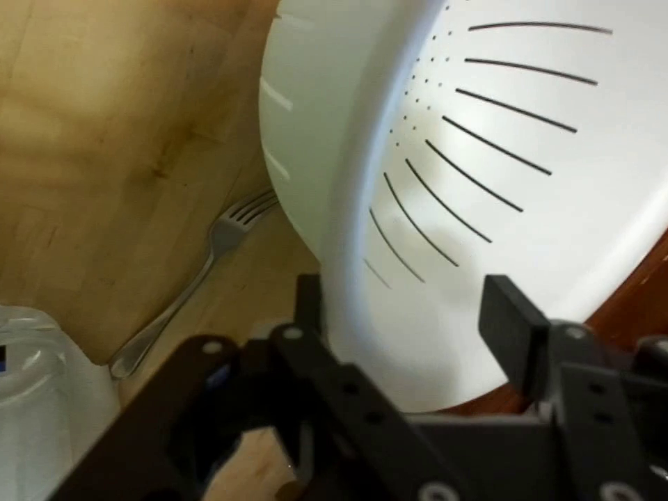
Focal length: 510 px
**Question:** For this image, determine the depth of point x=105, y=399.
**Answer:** 378 millimetres

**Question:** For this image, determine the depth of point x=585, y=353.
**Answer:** 119 millimetres

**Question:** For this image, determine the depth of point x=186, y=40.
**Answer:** 273 millimetres

